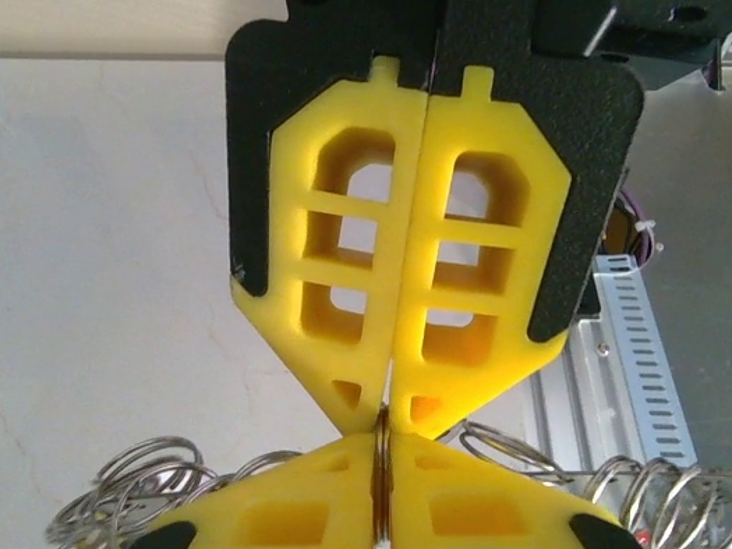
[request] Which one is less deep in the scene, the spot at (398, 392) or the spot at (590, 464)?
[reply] spot at (398, 392)
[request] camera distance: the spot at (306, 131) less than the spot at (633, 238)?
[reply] Yes.
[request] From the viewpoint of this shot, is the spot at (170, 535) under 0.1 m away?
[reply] Yes.
